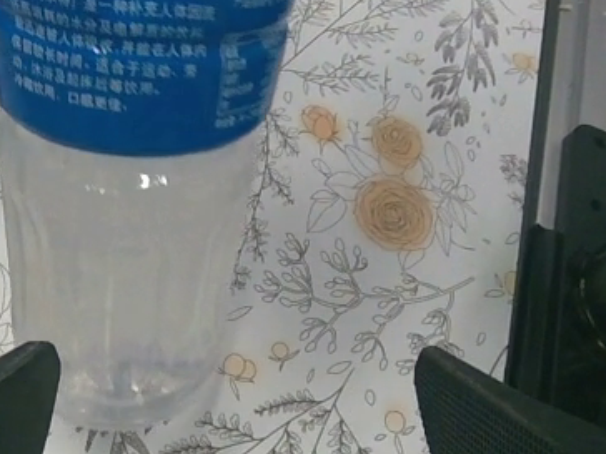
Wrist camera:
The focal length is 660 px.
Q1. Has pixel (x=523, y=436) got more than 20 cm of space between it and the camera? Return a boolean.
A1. False

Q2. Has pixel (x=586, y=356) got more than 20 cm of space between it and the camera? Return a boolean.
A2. True

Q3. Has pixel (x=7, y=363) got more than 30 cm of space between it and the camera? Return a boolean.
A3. False

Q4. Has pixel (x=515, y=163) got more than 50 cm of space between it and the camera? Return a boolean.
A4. False

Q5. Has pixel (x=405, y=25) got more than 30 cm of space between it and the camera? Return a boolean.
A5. True

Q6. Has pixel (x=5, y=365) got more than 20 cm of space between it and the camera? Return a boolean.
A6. False

